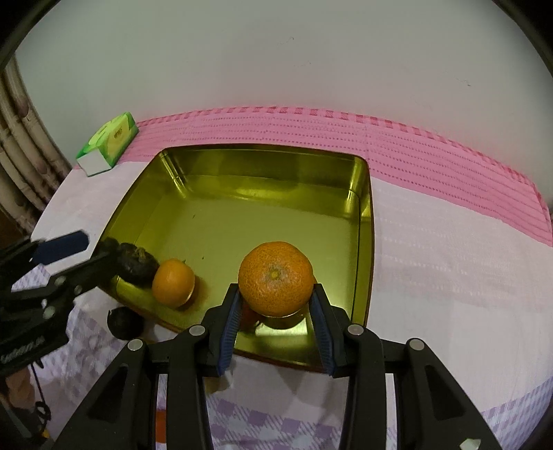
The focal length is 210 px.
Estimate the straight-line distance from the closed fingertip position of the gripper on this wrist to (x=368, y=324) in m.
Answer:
0.08

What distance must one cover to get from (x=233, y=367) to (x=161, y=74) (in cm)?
50.4

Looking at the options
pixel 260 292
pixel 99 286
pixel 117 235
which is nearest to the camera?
pixel 260 292

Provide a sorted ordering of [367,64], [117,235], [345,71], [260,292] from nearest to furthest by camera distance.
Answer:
[260,292], [117,235], [367,64], [345,71]

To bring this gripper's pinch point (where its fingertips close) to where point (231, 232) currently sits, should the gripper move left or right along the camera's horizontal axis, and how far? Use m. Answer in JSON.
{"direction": "left", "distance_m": 0.042}

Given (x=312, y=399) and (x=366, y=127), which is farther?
(x=366, y=127)

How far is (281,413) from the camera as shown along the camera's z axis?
0.12 m

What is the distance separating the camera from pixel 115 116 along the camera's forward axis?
1.304ft

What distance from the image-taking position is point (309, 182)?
220 millimetres

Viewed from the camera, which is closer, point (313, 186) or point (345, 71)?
point (313, 186)

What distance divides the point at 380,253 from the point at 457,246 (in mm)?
102

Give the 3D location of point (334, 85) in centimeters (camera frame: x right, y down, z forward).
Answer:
(9.5, -23.9, 26.8)

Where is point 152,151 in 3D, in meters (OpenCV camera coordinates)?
(-0.216, -0.150, 0.312)

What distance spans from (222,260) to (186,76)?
0.37 m

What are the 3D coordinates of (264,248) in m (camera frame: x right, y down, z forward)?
(-0.006, 0.007, 0.114)

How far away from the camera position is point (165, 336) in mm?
154

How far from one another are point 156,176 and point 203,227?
0.314ft

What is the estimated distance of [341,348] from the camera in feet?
0.23

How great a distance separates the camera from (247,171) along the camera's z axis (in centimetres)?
23.1

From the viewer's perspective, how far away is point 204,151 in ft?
0.70

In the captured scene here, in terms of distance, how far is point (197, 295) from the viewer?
173 millimetres

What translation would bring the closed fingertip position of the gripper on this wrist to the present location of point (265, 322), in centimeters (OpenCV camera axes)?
(-0.8, 3.1, 2.8)

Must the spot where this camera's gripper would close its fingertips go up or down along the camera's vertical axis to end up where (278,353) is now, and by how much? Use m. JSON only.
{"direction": "down", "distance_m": 0.053}

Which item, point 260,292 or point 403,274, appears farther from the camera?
point 403,274

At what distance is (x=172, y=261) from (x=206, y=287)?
38 mm

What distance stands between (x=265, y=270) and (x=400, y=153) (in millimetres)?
262

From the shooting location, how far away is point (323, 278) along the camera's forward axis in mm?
171
